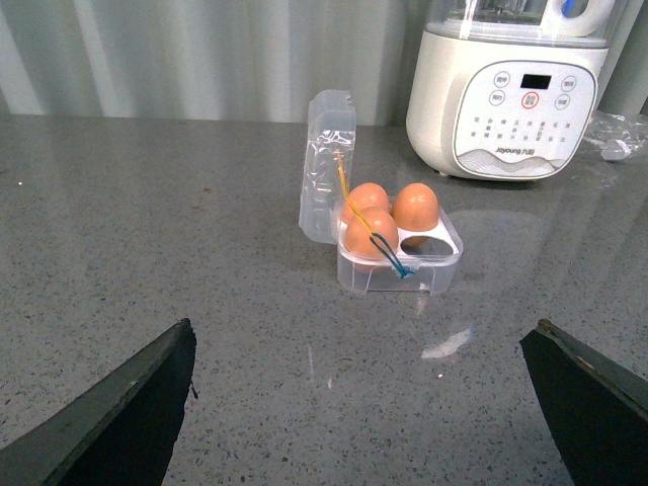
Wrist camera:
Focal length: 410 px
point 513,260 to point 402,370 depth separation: 4.7 inches.
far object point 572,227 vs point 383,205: Point 572,227.
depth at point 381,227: 11.9 inches.
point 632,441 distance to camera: 2.8 inches.
